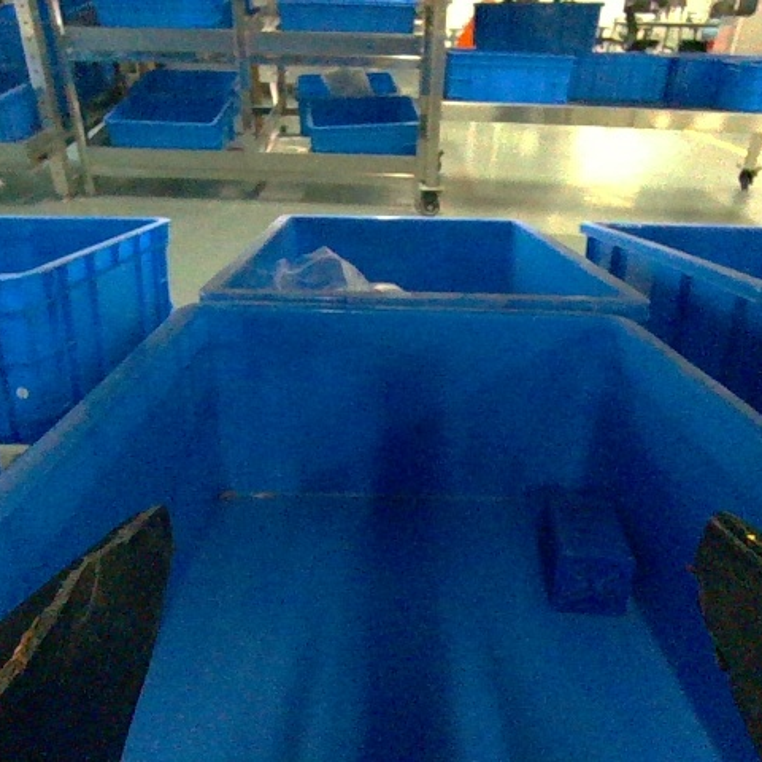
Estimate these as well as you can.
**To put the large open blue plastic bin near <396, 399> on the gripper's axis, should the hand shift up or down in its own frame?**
down

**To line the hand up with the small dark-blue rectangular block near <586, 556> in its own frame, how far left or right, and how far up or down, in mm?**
right 117 millimetres; down 208 millimetres

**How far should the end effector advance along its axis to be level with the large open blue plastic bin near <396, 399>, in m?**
0.346 metres

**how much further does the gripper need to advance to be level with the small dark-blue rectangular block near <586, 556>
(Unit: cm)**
20.6 centimetres

